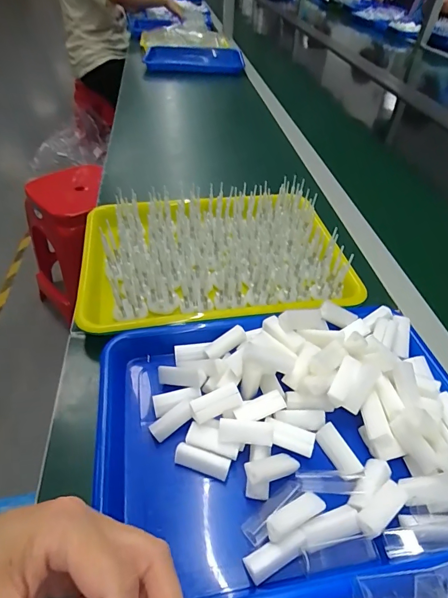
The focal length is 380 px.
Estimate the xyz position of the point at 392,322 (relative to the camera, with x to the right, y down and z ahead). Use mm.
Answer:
(182, 25, 408)

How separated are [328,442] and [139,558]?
0.192 metres

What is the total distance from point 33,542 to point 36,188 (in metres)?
1.169

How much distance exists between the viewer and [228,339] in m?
0.387

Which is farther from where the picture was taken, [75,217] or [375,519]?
[75,217]

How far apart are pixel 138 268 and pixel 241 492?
0.880 ft

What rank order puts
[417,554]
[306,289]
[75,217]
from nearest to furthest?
[417,554], [306,289], [75,217]

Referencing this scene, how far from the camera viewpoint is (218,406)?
1.089 feet

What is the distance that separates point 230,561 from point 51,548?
15.6cm

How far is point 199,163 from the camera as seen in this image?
4.198ft

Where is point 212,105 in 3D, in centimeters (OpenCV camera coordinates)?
(-3.4, -56.0, 109.8)

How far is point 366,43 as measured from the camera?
2.236 metres

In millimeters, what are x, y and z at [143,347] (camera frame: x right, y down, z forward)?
(-85, 51, 395)

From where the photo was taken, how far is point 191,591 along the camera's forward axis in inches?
10.09

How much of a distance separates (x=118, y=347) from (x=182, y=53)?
105.8 cm

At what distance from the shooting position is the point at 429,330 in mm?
1938

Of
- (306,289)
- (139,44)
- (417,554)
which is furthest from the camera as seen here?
(139,44)

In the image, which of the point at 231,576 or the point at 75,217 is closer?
the point at 231,576

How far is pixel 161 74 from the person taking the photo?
1.088 metres

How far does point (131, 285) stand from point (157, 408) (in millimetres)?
132

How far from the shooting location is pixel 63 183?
1.121m

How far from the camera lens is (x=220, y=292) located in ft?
1.439

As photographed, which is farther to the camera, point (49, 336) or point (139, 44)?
point (49, 336)
